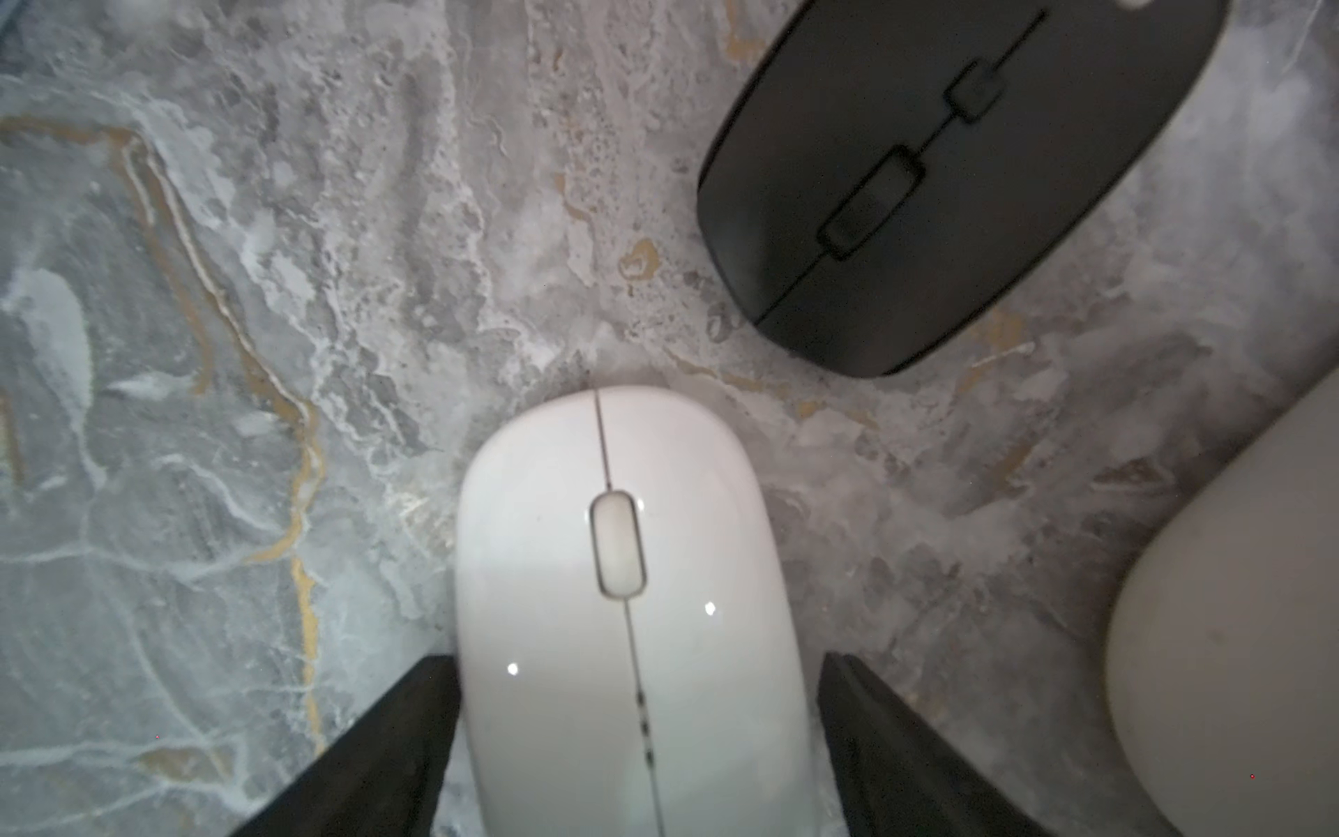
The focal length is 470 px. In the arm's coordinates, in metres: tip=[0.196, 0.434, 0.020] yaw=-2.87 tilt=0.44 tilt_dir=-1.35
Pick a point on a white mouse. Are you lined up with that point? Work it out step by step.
White mouse: at (634, 684)
Spot straight below the gripper: (645, 679)
Gap right in the image ≈ -0.002 m
Gap up in the image ≈ 0.011 m
Image right, in the arm's axes = (cos(yaw), sin(yaw)) = (cos(-2.87), sin(-2.87)) = (-0.963, -0.268)
Image up, in the arm's axes = (-sin(yaw), cos(yaw)) = (0.268, -0.963)
Move = gap right × image right + gap up × image up = -0.002 × (-0.963, -0.268) + 0.011 × (0.268, -0.963) = (0.005, -0.010) m
New position = tip + move = (0.196, 0.434) + (0.005, -0.010) = (0.201, 0.424) m
Length of the move = √(0.005² + (-0.010)²) = 0.011 m
Lined up (within 0.02 m)? 0.011 < 0.02, so yes
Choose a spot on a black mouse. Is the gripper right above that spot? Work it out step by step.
Black mouse: at (927, 134)
Spot straight below the gripper: (645, 679)
Gap right in the image ≈ 0.044 m
Gap up in the image ≈ 0.092 m
Image right, in the arm's axes = (cos(yaw), sin(yaw)) = (cos(-2.87), sin(-2.87)) = (-0.963, -0.268)
Image up, in the arm's axes = (-sin(yaw), cos(yaw)) = (0.268, -0.963)
Move = gap right × image right + gap up × image up = 0.044 × (-0.963, -0.268) + 0.092 × (0.268, -0.963) = (-0.018, -0.100) m
New position = tip + move = (0.196, 0.434) + (-0.018, -0.100) = (0.178, 0.334) m
Length of the move = √((-0.018)² + (-0.100)²) = 0.102 m
Lined up (within 0.02 m)? 0.102 ≥ 0.02, so no
